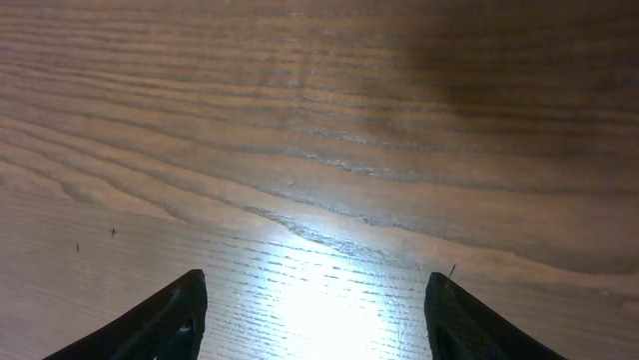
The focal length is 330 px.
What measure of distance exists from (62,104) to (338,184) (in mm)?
207

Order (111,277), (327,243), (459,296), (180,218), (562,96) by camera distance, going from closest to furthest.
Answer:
1. (459,296)
2. (562,96)
3. (327,243)
4. (180,218)
5. (111,277)

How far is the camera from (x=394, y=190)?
0.570 ft

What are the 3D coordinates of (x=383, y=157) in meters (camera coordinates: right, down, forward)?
(0.036, -0.011, 0.173)

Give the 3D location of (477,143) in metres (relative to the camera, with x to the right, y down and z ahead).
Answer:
(0.080, -0.017, 0.160)

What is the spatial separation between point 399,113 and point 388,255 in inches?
3.03

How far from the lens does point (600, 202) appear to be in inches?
5.87

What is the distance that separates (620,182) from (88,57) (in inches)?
12.31

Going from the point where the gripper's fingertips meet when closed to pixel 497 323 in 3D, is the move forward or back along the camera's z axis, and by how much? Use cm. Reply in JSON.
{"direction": "back", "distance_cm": 2.8}

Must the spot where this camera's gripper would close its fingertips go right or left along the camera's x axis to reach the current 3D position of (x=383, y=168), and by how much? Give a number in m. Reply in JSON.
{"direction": "right", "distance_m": 0.036}

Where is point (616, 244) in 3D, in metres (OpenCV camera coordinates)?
(0.140, 0.031, 0.149)

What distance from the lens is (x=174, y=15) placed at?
0.196 m

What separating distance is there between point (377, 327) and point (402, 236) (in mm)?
56

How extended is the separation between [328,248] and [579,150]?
0.132 m

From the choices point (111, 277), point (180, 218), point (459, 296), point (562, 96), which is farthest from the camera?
point (111, 277)

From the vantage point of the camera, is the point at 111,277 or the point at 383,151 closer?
the point at 383,151

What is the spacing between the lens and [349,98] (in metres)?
0.174

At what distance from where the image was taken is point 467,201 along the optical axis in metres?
0.164

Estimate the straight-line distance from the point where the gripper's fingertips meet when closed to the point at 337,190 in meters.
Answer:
0.093

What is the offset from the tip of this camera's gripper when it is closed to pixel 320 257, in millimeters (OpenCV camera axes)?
(3, 11, 95)

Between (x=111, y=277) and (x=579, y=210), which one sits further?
(x=111, y=277)

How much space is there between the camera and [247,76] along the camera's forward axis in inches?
7.40

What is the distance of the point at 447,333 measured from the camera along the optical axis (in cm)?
8.4

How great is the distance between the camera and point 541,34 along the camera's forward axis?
0.147 meters

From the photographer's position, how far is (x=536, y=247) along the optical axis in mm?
159

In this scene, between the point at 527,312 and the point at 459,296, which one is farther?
the point at 527,312
